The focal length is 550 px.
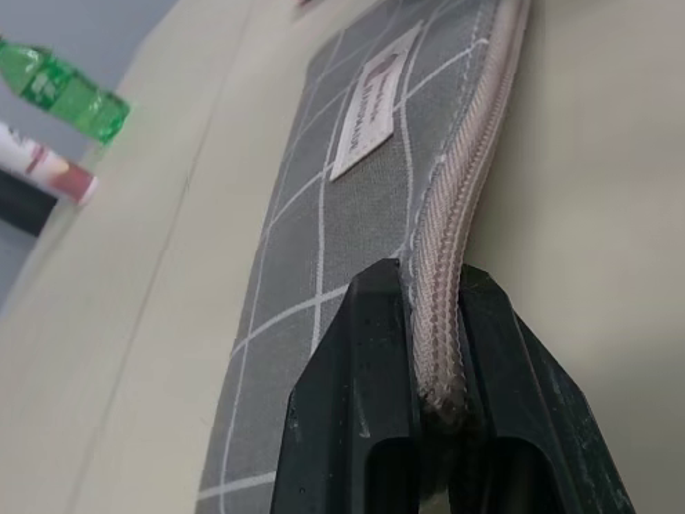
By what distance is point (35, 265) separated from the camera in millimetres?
583

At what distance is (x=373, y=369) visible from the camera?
0.213ft

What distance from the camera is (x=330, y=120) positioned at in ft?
0.592

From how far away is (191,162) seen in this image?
36.7 cm

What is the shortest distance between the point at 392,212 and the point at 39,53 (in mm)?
592

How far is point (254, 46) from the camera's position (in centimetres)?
40.2

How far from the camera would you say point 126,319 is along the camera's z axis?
0.308 metres

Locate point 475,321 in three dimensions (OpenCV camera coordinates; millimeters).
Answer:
(17, 8, 71)

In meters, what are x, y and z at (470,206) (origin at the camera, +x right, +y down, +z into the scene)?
(0.022, -0.009, 0.093)

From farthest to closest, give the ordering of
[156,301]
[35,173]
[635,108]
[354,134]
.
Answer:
[35,173]
[156,301]
[354,134]
[635,108]

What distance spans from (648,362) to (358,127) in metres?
0.100

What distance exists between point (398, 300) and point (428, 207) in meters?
0.022

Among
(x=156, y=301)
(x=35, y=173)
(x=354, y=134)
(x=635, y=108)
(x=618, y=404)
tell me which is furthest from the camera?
(x=35, y=173)

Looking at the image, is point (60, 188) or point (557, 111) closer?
point (557, 111)

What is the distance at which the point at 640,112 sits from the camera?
120mm

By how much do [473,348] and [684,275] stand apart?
0.179 feet

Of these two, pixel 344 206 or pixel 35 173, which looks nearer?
pixel 344 206

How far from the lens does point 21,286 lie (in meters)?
0.583

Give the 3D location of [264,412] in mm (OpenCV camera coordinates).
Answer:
(-19, 37, 133)

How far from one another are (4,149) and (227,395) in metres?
0.478

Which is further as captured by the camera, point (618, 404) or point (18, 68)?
point (18, 68)

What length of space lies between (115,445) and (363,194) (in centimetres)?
17.7

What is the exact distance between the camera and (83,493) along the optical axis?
0.244 metres
